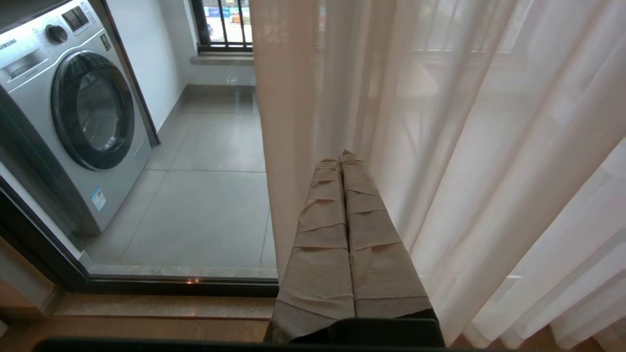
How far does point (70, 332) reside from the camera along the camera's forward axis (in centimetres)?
104.8

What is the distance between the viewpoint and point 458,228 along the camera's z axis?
0.626 metres

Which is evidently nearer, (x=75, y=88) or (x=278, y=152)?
(x=278, y=152)

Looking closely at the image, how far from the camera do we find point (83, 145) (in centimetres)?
112.6

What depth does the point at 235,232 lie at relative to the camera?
133.4 cm

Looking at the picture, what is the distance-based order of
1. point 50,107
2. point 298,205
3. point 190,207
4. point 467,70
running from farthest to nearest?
1. point 190,207
2. point 50,107
3. point 298,205
4. point 467,70

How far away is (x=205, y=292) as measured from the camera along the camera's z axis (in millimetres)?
1155

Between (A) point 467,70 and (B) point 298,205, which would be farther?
(B) point 298,205

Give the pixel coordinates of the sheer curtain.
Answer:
(440, 146)

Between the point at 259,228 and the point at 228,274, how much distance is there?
0.747 feet

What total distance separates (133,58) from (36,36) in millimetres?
491

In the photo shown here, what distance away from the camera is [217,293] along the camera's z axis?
1.153m

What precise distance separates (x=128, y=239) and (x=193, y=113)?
84.2 centimetres

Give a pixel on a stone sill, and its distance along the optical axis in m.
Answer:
(166, 305), 1.118 m

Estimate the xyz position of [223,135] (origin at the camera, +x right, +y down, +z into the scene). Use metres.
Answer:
(-0.508, -0.242, 1.751)

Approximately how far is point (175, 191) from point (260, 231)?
19.47 inches

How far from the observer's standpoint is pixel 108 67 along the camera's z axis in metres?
1.220

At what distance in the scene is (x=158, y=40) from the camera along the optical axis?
5.351ft

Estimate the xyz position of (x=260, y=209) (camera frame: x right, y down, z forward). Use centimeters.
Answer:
(-24.3, 13.2, 140.8)
